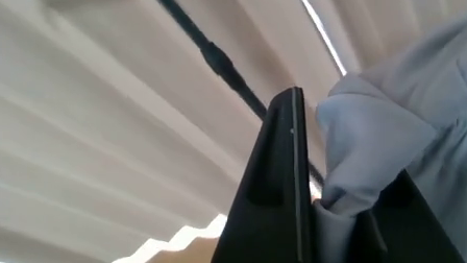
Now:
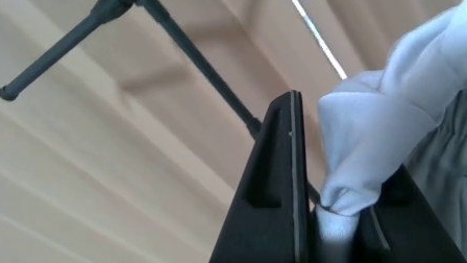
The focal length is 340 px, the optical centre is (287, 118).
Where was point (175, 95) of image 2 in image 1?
[114, 14]
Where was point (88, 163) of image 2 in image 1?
[15, 91]
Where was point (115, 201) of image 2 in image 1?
[55, 132]
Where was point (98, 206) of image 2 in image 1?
[35, 137]
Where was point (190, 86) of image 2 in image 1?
[131, 3]
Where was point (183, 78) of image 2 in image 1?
out of view
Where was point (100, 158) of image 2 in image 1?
[30, 85]
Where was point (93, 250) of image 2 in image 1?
[36, 183]
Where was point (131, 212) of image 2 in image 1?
[75, 142]
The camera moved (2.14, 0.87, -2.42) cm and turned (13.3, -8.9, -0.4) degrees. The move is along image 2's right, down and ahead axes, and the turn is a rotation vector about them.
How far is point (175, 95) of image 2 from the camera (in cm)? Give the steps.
In image 1: (114, 14)
Lens distortion: small
With the camera's turn undone = (114, 14) rotated by (-13.3, 8.9, 0.4) degrees = (182, 99)
Disparity in x = 182 - 175 = 7 px, too small to triangulate
Depth by eye ≈ 79.5 cm
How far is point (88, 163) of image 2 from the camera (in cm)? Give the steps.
In image 1: (15, 91)
Lens distortion: small
With the camera's turn undone = (15, 91) rotated by (-13.3, 8.9, 0.4) degrees = (91, 168)
Disparity in y = 168 - 163 = 5 px, too small to triangulate
Depth by eye ≈ 87.9 cm
